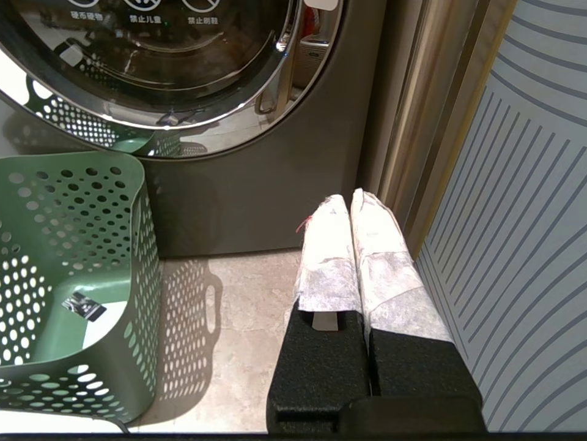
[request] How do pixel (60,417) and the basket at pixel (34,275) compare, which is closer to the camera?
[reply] pixel (60,417)
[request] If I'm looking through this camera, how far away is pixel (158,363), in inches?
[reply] 29.1
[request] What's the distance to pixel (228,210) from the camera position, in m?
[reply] 0.803
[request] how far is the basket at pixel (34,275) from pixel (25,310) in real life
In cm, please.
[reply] 6.9
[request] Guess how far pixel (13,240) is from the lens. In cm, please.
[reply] 72.1
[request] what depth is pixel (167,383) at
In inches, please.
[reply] 28.2
